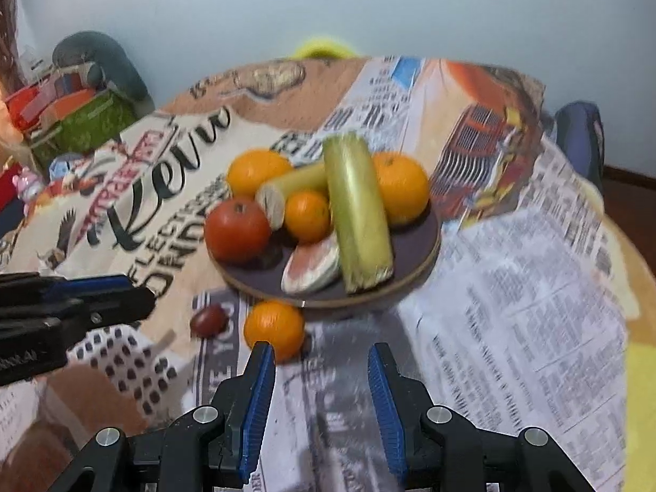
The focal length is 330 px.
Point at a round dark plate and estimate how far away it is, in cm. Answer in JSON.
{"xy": [328, 301], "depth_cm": 20.6}
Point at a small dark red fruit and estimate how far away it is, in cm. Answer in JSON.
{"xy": [209, 319], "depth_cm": 22.2}
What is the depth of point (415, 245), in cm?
24.6
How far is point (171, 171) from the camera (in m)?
0.374
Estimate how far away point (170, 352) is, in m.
0.216
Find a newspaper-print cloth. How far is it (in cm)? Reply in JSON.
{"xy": [515, 319], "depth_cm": 19.7}
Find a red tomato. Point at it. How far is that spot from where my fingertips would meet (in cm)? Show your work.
Where the fingertips would meet: pixel (321, 364), depth ≈ 12.9 cm
Red tomato: pixel (237, 228), depth ≈ 22.1 cm
Ahead = object depth − fingertip depth = 22.1 − 12.9 = 9.2 cm
Right of the fingertips ≈ -5.7 cm
Down from the fingertips ≈ -6.7 cm
Distance = √(ahead² + right² + down²) = √(9.2² + (-5.7)² + (-6.7)²) = 12.7 cm
